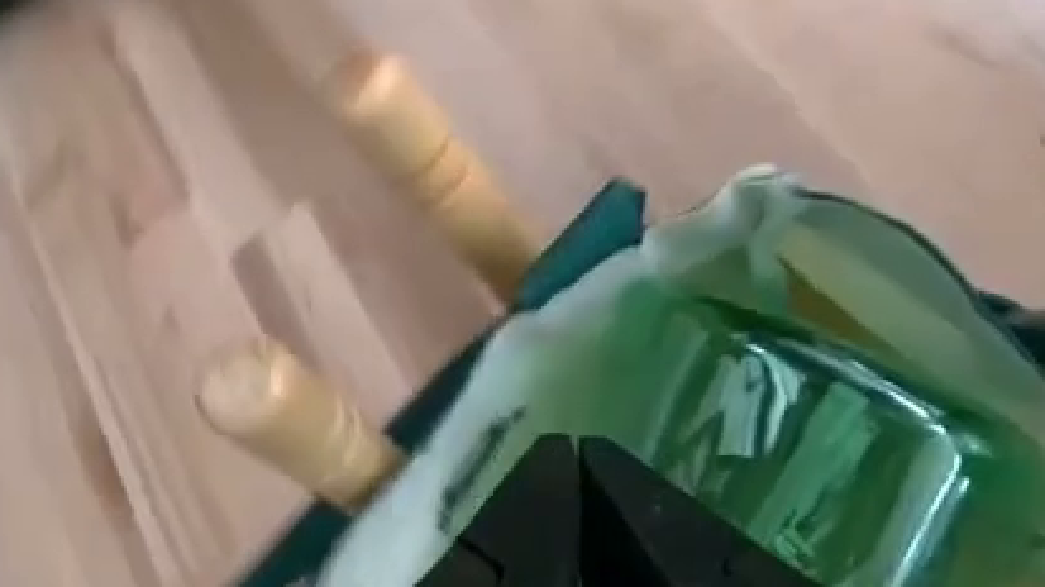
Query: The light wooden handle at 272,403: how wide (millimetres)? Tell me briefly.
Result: It measures about 16 mm.
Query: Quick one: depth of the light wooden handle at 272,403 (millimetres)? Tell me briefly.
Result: About 125 mm.
